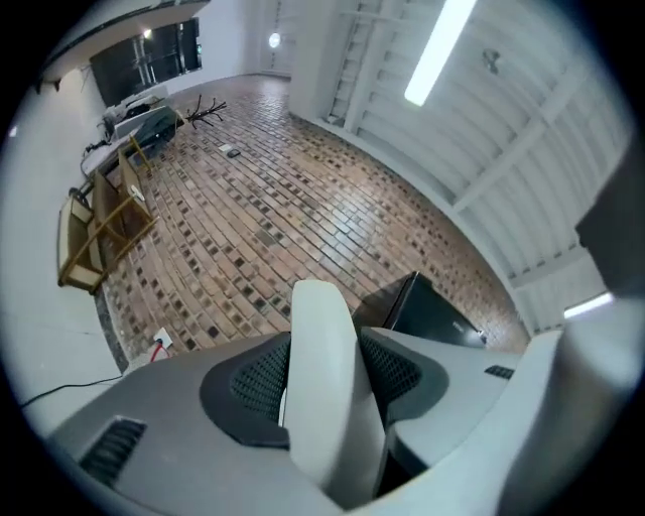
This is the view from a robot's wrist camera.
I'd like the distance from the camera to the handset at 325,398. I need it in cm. 7.3 centimeters.
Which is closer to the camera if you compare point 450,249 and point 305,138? Point 450,249.
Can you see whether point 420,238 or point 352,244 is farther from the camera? Point 420,238.
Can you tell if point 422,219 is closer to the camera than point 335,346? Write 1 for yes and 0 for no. 0
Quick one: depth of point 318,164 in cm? 108.1 centimeters.
